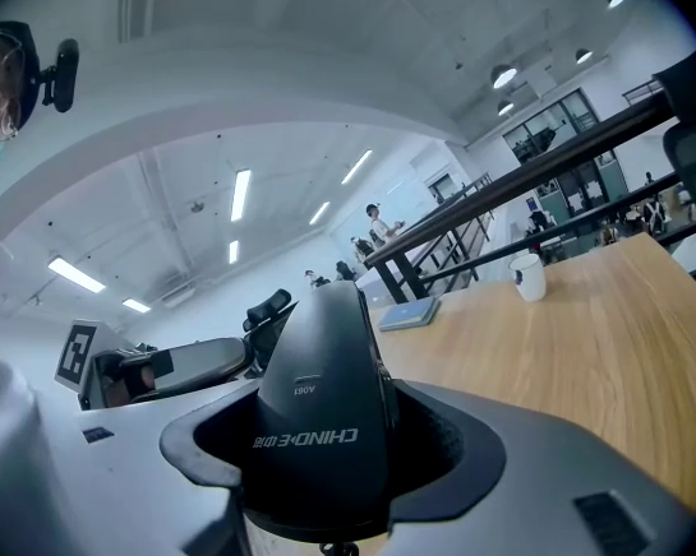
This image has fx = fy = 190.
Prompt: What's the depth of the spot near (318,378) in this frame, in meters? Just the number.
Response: 0.09

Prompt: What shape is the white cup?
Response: It is round and tapered, a little narrower at the bottom than at the top.

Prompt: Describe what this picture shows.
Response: A tilted wide-angle view shows dark gripper hardware up close, a wooden table with a white cup and a flat bluish object on it, and a bright white room with black railings, ceiling lights and people in the background.

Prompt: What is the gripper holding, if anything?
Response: Nothing that can be seen.

